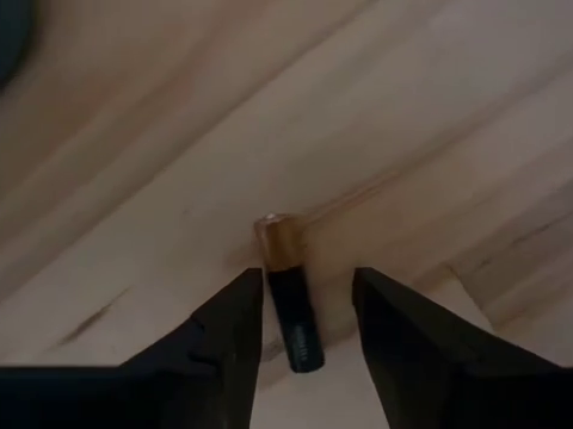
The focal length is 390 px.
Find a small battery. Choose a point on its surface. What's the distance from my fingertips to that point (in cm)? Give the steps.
Where the fingertips would meet: pixel (307, 285), depth ~ 11.0 cm
Small battery: pixel (277, 228), depth ~ 10.1 cm
Ahead = object depth - fingertip depth = 10.1 - 11.0 = -0.9 cm
Right of the fingertips ~ -0.9 cm
Down from the fingertips ~ -1.6 cm
Distance = sqrt(ahead**2 + right**2 + down**2) = sqrt((-0.9)**2 + (-0.9)**2 + (-1.6)**2) = 2.0 cm
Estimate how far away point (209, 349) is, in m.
0.062
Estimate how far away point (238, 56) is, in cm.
10.0
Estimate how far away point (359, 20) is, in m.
0.095
